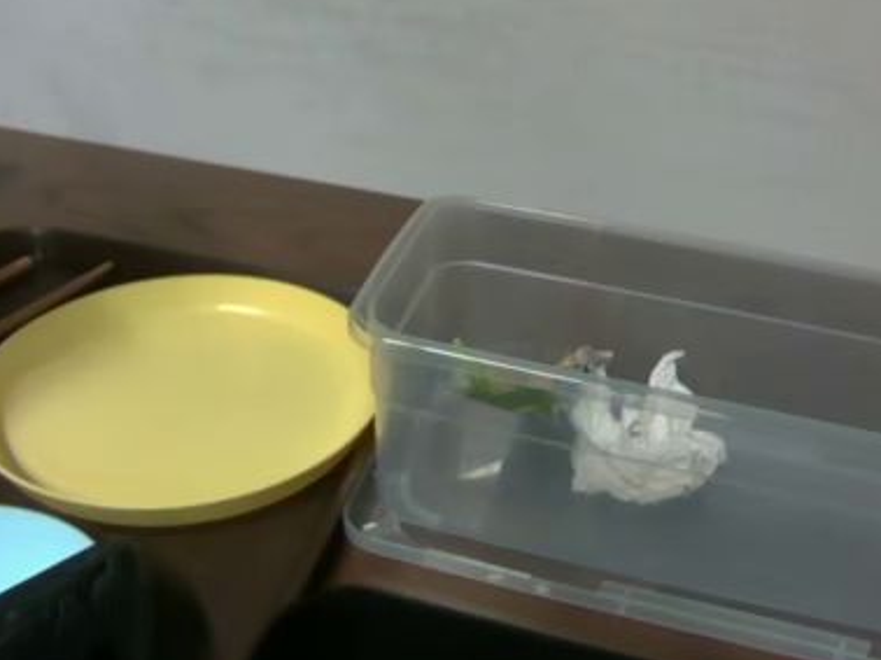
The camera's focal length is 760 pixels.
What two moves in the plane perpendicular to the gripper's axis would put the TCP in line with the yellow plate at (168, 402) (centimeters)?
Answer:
16.6 cm left / 11.5 cm down.
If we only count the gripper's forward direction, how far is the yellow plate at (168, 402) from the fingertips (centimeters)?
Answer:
Around 24.5 cm.
